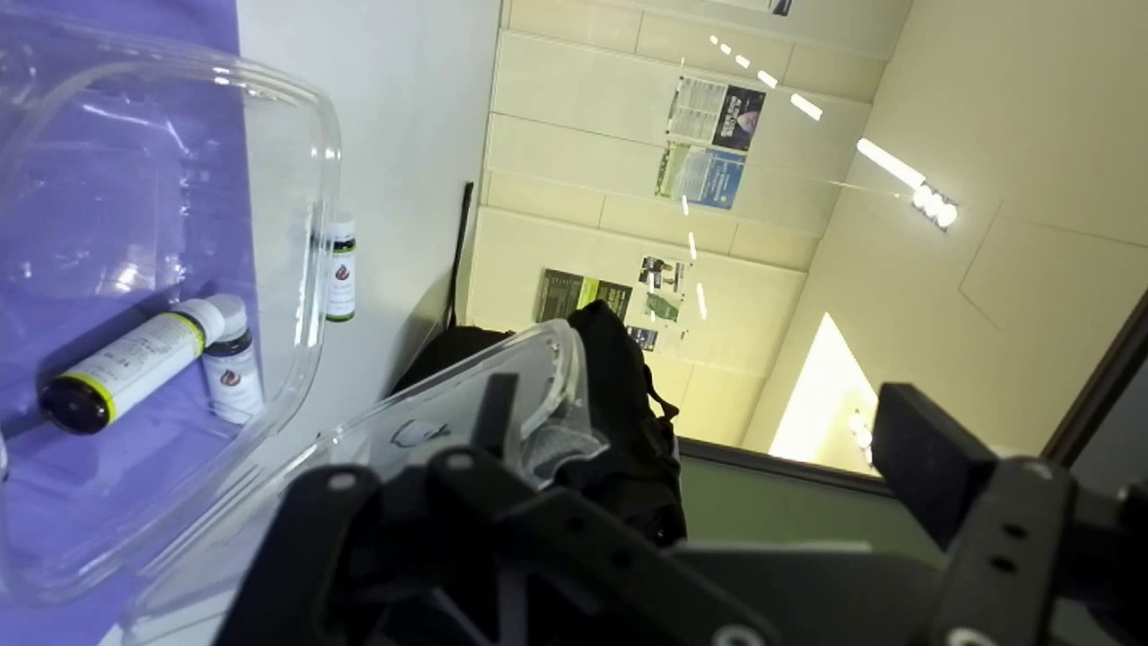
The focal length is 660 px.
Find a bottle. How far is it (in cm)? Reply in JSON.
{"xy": [93, 393], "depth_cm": 23.4}
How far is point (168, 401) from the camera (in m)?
0.313
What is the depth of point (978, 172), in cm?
323.7
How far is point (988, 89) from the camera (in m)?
3.272
